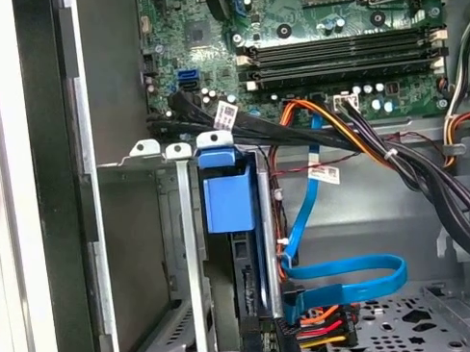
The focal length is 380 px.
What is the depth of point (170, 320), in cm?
27.4
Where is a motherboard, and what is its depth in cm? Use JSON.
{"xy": [250, 30], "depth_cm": 31.5}
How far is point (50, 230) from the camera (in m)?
0.173
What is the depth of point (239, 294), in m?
0.189
